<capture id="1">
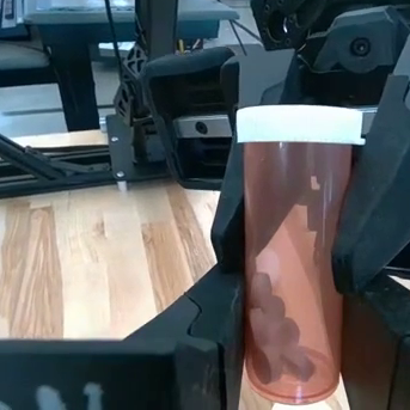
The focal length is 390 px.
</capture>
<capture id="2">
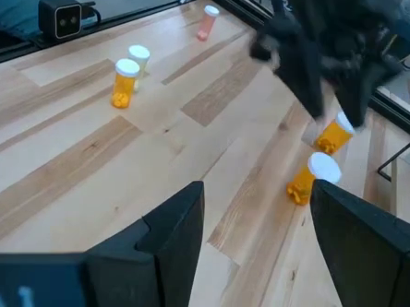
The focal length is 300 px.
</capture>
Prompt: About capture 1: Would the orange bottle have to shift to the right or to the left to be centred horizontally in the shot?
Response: Left

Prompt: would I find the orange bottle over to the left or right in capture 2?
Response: Left

